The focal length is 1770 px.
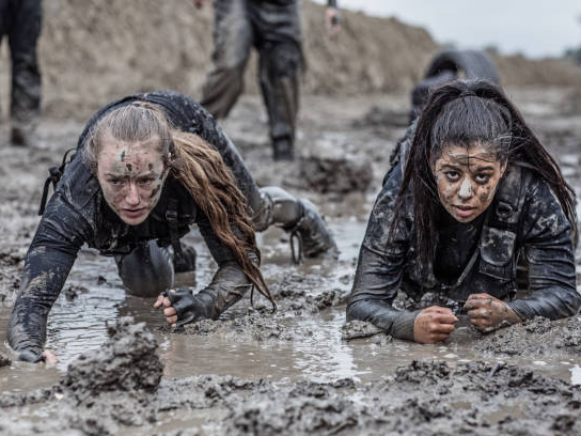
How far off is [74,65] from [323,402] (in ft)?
79.3

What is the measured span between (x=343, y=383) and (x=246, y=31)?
346 inches

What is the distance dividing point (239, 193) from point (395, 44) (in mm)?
38805

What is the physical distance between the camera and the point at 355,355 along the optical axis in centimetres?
644

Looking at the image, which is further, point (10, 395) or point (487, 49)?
point (487, 49)

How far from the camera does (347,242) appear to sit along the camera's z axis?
36.3 ft

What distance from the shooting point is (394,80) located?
144 ft

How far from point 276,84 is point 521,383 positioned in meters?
9.92

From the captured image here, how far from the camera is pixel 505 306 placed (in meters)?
6.67

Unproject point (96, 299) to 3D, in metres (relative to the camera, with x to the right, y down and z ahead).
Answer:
(-0.91, 0.38, 8.28)

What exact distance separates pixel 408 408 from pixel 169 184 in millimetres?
2176

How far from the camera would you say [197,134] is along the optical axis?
778 centimetres

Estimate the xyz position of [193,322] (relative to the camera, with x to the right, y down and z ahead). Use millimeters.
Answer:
(-388, 418, 7099)

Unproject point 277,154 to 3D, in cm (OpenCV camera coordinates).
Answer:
(-12, -58, 1616)

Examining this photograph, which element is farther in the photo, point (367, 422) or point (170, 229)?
point (170, 229)

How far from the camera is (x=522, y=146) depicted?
680 centimetres

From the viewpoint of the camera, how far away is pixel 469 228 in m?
6.92

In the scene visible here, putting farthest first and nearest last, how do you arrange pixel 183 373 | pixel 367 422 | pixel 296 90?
1. pixel 296 90
2. pixel 183 373
3. pixel 367 422

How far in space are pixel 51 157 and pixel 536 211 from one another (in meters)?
10.1

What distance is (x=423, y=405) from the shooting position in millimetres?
5100

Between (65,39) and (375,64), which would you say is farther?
(375,64)

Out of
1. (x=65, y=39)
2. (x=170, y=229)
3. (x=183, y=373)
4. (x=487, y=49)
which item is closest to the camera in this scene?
(x=183, y=373)

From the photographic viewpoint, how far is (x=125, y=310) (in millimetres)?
7921
